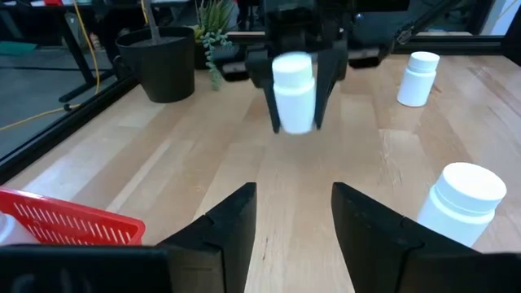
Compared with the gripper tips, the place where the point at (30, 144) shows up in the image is higher.
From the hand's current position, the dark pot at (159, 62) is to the left.
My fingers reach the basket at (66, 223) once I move 15.9 cm to the left, 6.5 cm down and 6.9 cm forward.
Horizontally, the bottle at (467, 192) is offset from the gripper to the right.
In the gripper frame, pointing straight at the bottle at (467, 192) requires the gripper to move down.
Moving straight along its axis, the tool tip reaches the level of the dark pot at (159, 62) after 30.5 cm.
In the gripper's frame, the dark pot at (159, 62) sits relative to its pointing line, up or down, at 4.4 cm up.
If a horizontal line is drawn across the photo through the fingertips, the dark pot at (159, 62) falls above it.
